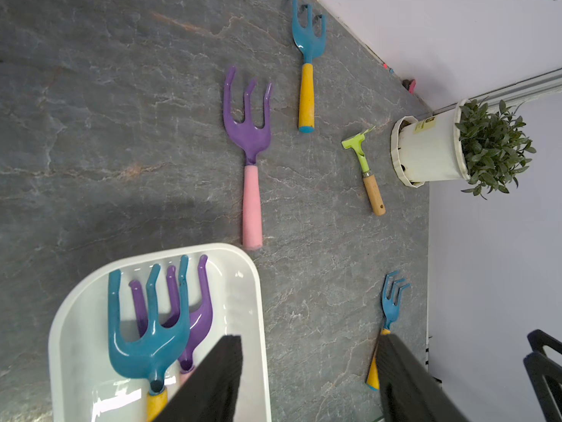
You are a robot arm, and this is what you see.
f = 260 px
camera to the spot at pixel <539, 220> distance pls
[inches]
21.1 in.
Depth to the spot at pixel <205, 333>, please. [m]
0.297 m.
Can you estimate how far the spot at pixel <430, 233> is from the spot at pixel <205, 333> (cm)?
65.7 cm.
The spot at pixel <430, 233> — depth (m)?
0.704 m.
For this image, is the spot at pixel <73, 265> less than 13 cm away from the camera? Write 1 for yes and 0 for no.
0
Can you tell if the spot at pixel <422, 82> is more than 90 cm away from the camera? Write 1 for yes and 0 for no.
0
